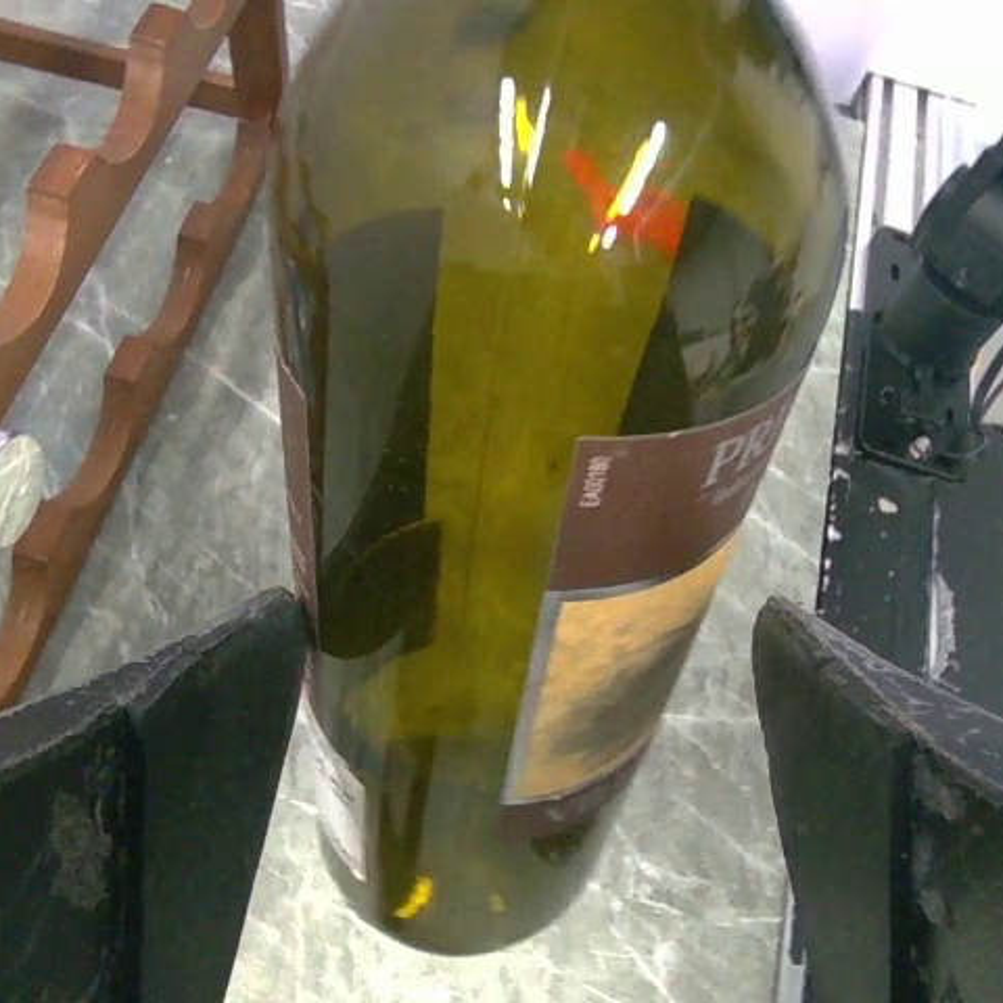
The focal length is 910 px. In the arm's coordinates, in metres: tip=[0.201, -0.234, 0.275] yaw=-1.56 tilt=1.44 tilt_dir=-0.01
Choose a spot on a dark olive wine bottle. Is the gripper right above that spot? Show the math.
Dark olive wine bottle: at (556, 187)
Going straight down, the gripper lands at: (527, 613)
Offset right in the image ≈ -0.007 m, ignoring height (the point only appears right of the landing spot because of the viewpoint)
Offset up in the image ≈ 0.011 m
Image right, in the arm's axes = (cos(yaw), sin(yaw)) = (cos(-1.56), sin(-1.56)) = (0.011, -1.000)
Image up, in the arm's axes = (-sin(yaw), cos(yaw)) = (1.000, 0.011)
Move = offset right × image right + offset up × image up = -0.007 × (0.011, -1.000) + 0.011 × (1.000, 0.011) = (0.011, 0.007) m
New position = tip + move = (0.201, -0.234) + (0.011, 0.007) = (0.212, -0.227) m
Length of the move = √(0.011² + 0.007²) = 0.013 m
Lined up (within 0.02 m)? 0.013 < 0.02, so yes
